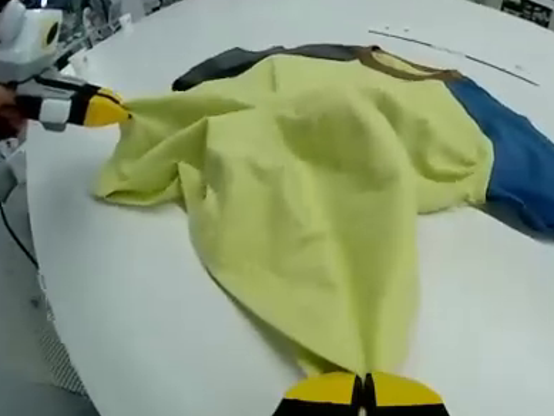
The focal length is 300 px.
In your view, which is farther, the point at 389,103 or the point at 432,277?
the point at 389,103

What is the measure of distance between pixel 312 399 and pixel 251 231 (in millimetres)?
110

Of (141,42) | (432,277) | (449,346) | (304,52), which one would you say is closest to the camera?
(449,346)

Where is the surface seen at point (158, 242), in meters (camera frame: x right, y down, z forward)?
(-0.090, 0.024, 0.214)

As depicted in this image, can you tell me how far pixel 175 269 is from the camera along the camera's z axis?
195 millimetres

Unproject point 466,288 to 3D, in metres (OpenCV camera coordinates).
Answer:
(0.106, 0.046, 0.142)

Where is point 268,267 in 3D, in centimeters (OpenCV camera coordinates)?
(-0.5, 3.3, 16.7)

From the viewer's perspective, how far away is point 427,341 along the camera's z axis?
13.0 cm

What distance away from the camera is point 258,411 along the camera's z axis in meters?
0.128

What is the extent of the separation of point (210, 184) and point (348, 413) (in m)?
0.172

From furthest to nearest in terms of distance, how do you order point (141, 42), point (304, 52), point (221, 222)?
1. point (141, 42)
2. point (304, 52)
3. point (221, 222)

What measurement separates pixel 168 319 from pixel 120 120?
0.200 metres

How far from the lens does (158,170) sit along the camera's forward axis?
237 mm

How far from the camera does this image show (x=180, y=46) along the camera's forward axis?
57.3 cm

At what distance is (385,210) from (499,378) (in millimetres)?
114

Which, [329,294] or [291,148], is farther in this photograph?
[291,148]

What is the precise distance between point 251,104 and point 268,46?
10.82 inches

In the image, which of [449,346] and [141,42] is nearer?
[449,346]

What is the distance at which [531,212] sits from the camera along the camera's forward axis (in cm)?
15.3

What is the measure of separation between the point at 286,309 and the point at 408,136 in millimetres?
153

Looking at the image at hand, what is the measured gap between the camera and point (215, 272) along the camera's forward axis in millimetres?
180

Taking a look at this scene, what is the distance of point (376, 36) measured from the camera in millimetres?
419

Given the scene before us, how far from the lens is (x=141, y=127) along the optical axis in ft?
0.867
